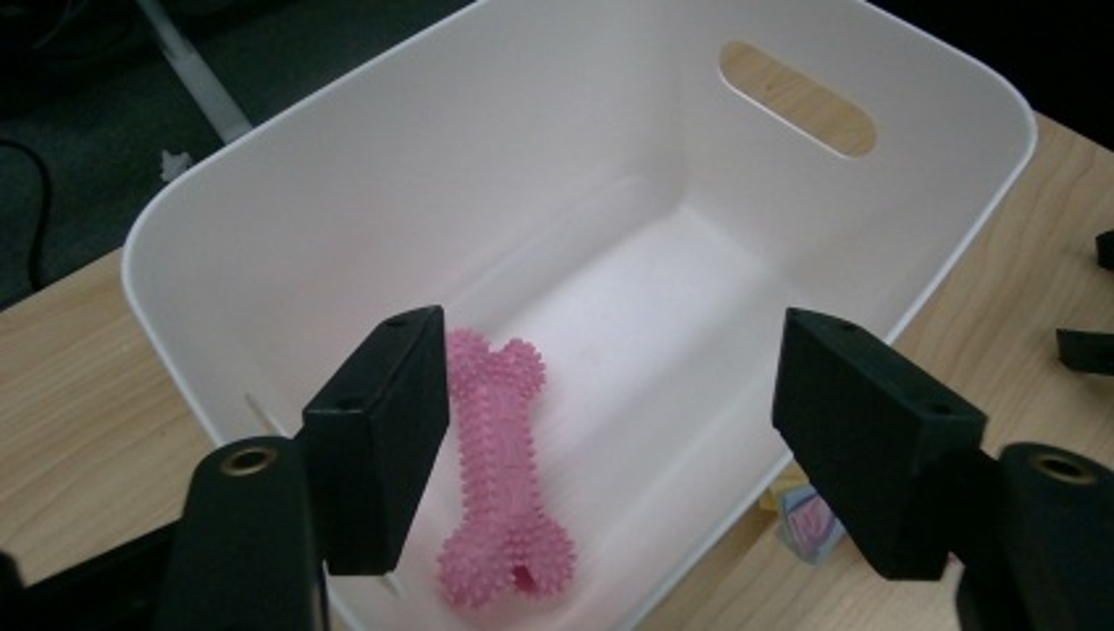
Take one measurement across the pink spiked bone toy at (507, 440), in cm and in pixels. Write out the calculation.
Actual span ≈ 10.2 cm
Edge pixels: (507, 348), (507, 587)
Span in the image = 587 - 348 = 239 px
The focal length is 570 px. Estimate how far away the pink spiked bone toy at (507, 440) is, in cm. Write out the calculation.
Distance = focal length × actual span / span in the image = 570 × 10.2 / 239 = 24.3 cm
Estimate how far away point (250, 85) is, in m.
1.36
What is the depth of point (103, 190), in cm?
120.6
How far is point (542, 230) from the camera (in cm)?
32.9
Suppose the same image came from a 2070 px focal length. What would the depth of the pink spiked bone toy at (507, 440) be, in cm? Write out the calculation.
Distance = focal length × actual span / span in the image = 2070 × 10.2 / 239 = 88.3 cm
